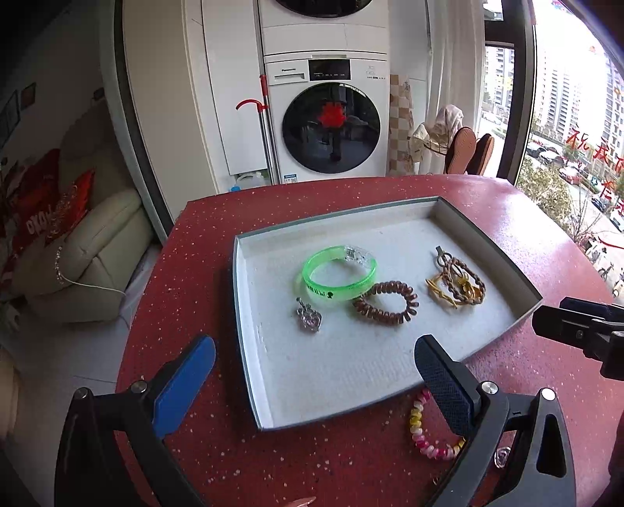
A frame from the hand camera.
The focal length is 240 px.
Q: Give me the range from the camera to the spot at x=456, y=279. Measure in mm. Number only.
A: 234
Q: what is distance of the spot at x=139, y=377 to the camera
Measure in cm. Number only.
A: 18.2
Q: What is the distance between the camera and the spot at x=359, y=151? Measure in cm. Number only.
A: 115.6
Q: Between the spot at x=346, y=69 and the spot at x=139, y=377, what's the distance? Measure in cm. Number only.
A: 127.3
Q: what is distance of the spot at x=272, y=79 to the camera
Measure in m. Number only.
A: 0.842
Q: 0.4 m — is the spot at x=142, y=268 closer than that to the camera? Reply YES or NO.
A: NO
